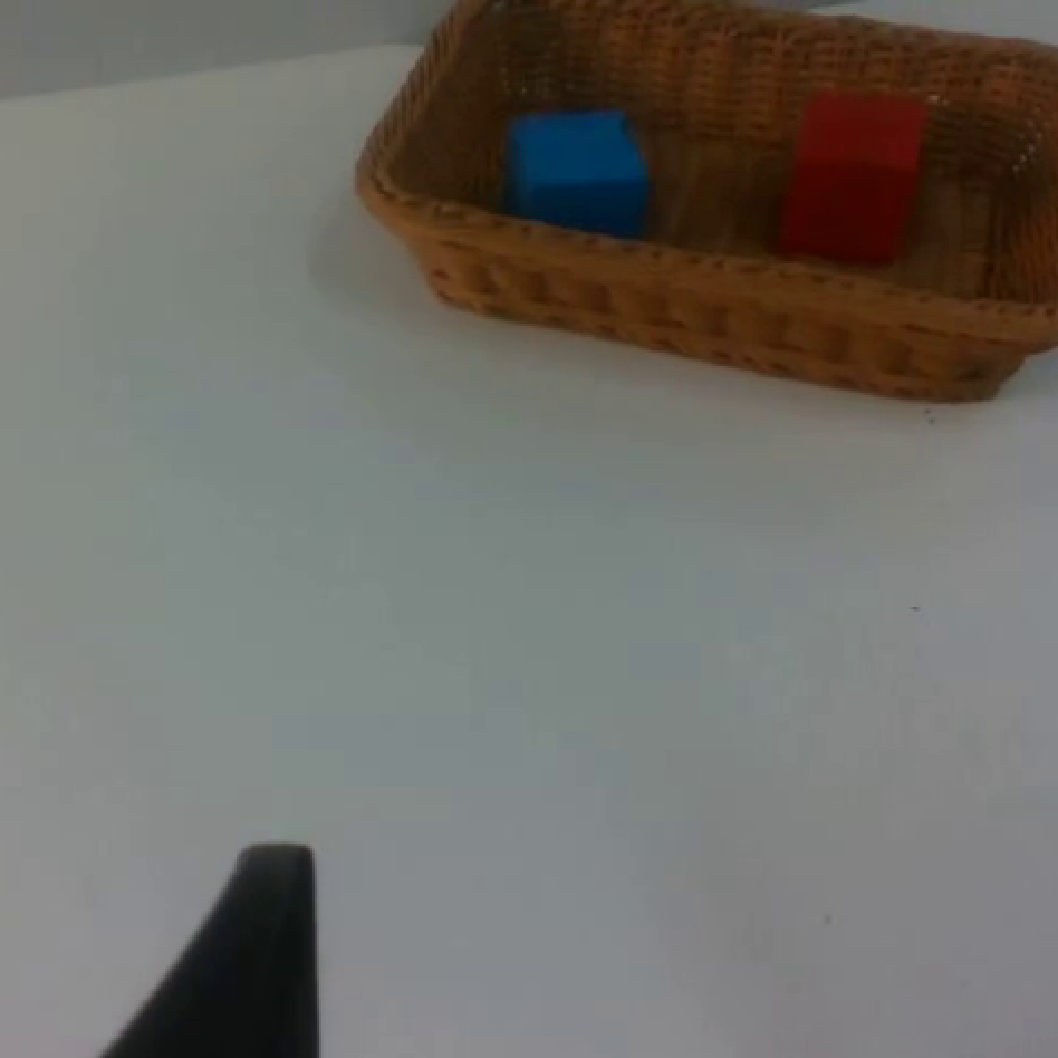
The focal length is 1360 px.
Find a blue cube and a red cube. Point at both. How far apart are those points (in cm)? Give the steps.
Blue cube: pixel (579, 177), depth: about 55.7 cm
Red cube: pixel (858, 155), depth: about 55.8 cm
Offset across the image: about 11.3 cm
Depth offset = 55.8 - 55.7 = 0.1 cm
Total distance = sqrt(offset across the image^2 + depth offset^2) = sqrt(11.3^2 + 0.1^2) = 11.3 cm
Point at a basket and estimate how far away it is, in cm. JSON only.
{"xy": [713, 79], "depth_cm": 64.3}
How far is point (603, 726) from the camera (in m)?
0.463
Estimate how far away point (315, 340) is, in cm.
59.5
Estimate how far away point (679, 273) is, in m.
0.517
